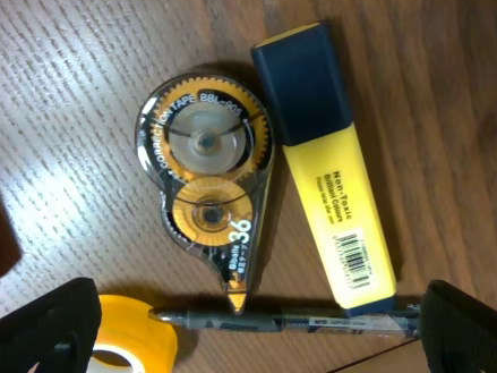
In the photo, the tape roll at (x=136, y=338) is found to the left of the gripper.
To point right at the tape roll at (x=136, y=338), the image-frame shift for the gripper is down.
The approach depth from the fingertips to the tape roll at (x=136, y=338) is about 3.5 cm.
